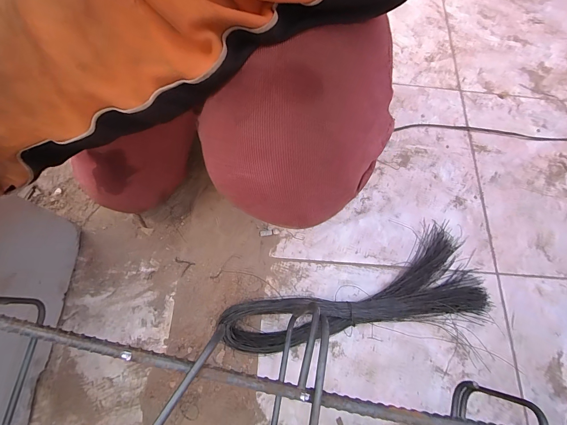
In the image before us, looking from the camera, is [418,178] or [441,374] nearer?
[441,374]

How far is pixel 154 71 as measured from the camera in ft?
0.525

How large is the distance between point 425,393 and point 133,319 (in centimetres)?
45.1

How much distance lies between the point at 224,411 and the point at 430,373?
311 millimetres

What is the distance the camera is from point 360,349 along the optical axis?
1.438 feet

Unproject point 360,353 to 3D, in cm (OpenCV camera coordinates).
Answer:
(11.8, 21.7, 43.7)

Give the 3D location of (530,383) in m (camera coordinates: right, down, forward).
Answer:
(0.382, 0.265, 0.441)

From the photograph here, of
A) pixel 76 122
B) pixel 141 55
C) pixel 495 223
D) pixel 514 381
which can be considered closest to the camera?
pixel 141 55

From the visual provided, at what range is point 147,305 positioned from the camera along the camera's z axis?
0.439 metres

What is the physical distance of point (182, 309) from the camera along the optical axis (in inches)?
17.50

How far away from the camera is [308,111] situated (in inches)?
5.82

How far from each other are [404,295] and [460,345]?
0.110 metres

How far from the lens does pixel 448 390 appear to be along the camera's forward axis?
42.9 centimetres

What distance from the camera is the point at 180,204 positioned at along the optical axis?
493 millimetres

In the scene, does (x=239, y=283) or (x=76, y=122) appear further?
(x=239, y=283)

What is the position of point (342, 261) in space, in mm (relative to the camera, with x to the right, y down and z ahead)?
(99, 81, 478)

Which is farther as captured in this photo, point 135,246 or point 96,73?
point 135,246

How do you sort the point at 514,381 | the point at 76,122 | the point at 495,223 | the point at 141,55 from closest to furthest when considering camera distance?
the point at 141,55 → the point at 76,122 → the point at 514,381 → the point at 495,223

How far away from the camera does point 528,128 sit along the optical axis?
0.624m

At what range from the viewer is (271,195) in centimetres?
16.5

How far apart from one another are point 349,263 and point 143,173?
1.135 feet

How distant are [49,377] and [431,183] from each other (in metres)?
0.688

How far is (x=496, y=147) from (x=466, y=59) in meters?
0.252
